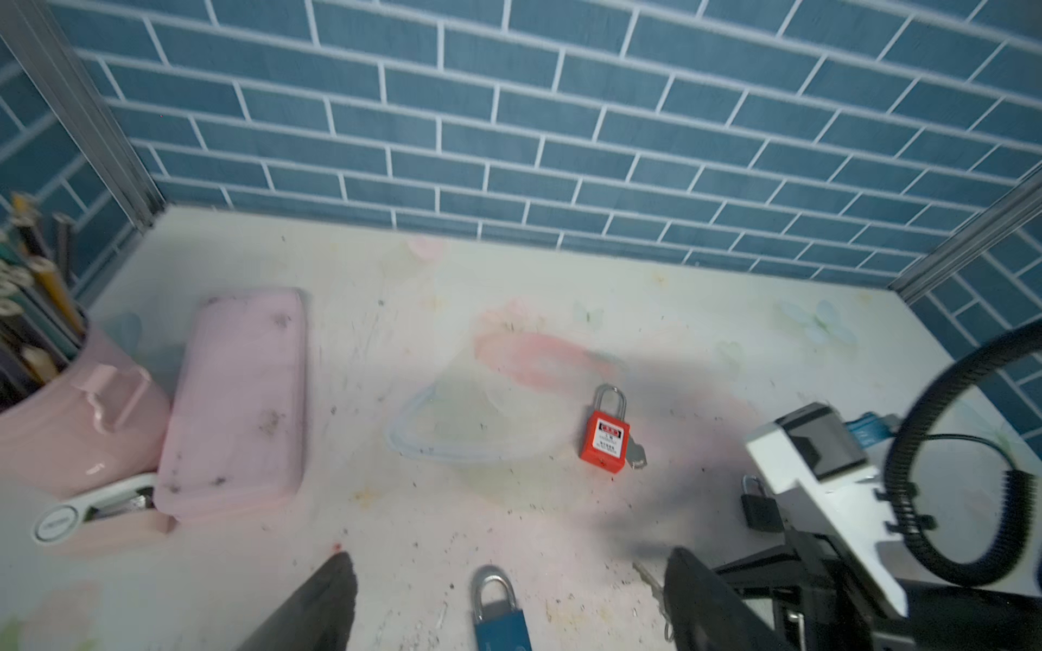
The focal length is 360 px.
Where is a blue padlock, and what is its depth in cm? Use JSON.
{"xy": [508, 629], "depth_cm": 26.4}
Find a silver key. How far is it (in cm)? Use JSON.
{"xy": [642, 570], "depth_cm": 31.4}
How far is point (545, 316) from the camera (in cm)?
46.1
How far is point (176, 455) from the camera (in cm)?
27.6
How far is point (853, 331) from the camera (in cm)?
55.2
